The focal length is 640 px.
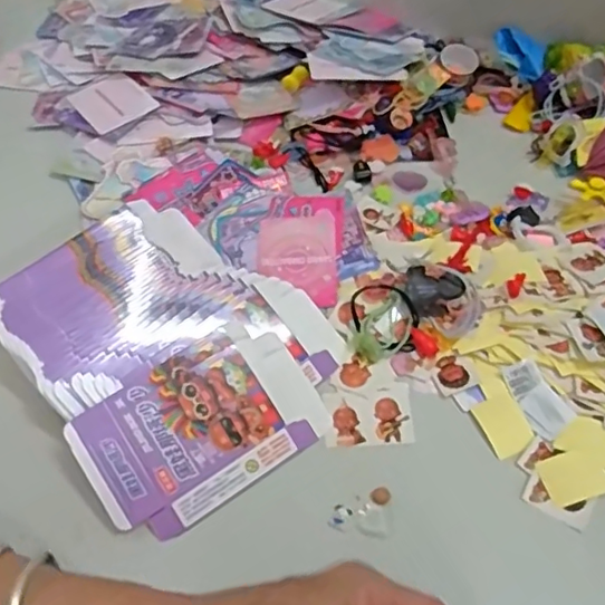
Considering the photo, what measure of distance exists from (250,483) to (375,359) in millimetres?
124

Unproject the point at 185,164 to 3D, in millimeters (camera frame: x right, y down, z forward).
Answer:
(-105, -124, 571)

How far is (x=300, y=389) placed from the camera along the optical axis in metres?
0.43

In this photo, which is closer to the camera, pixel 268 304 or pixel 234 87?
pixel 268 304

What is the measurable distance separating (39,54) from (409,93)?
0.41m

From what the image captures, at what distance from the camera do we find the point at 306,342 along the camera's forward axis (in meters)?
0.45

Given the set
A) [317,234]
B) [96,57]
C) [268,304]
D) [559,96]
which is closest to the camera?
[268,304]

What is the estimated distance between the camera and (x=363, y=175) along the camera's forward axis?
56.8 centimetres

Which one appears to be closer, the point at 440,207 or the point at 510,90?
the point at 440,207

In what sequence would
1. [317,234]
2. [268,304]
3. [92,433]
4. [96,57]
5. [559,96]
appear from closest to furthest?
[92,433] → [268,304] → [317,234] → [559,96] → [96,57]

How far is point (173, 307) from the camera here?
43.7 cm

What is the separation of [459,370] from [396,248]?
0.12 metres

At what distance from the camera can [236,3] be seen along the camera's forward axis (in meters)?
0.70

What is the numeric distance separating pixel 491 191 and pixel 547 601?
0.33m

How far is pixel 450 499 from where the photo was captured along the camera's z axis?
40.2 cm

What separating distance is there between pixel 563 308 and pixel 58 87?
1.745ft

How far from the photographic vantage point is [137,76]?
636 mm

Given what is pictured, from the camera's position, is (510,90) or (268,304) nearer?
(268,304)

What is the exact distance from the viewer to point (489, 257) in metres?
0.49

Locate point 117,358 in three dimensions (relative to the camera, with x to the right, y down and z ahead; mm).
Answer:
(-119, 36, 412)

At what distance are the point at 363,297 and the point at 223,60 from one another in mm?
325

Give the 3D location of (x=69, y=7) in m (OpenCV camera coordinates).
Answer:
(-0.274, -0.348, 0.751)

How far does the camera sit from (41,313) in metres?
0.42
